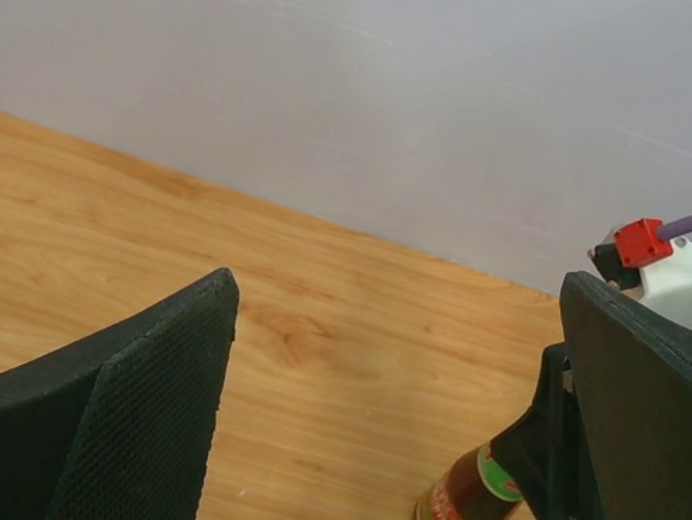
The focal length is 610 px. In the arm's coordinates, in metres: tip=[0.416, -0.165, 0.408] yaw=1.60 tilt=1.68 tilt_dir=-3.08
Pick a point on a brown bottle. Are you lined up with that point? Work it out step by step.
Brown bottle: at (467, 505)
Going straight down, the gripper lands: below the image
Offset right in the image ≈ 0.146 m
Offset up in the image ≈ 0.067 m
Image right, in the arm's axes = (cos(yaw), sin(yaw)) = (cos(1.60), sin(1.60)) = (-0.029, 1.000)
Image up, in the arm's axes = (-sin(yaw), cos(yaw)) = (-1.000, -0.029)
Move = offset right · image right + offset up · image up = 0.146 · (-0.029, 1.000) + 0.067 · (-1.000, -0.029) = (-0.071, 0.144) m
Goal = tip + move = (0.416, -0.165) + (-0.071, 0.144) = (0.345, -0.021) m
Length of the move = √((-0.071)² + 0.144²) = 0.161 m
Lined up (within 0.02 m)? 0.161 ≥ 0.02, so no
